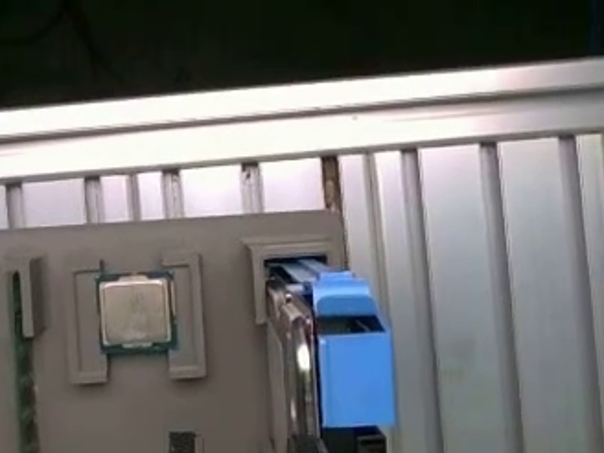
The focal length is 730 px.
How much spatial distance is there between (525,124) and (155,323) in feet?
0.686

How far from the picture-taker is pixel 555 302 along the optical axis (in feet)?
1.268

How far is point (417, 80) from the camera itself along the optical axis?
372mm

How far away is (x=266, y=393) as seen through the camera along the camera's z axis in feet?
1.183

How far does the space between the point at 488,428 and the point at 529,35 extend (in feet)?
3.317

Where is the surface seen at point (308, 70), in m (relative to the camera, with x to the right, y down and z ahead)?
(0.009, -0.258, 1.209)

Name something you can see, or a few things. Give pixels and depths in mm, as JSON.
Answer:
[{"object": "grey fixture plate", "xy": [139, 424], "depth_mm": 353}]

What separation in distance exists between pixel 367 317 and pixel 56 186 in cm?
20.3

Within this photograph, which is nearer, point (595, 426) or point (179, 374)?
point (179, 374)

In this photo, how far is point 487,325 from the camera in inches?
15.06

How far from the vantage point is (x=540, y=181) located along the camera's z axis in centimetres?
38.3

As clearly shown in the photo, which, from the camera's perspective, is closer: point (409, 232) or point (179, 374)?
point (179, 374)

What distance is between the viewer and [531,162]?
0.383 m

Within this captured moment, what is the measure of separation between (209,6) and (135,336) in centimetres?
94.3

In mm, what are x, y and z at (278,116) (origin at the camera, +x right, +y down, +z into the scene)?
(-12, -56, 369)

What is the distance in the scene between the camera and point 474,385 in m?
0.383

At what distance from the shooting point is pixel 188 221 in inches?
13.99

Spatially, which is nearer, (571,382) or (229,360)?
(229,360)
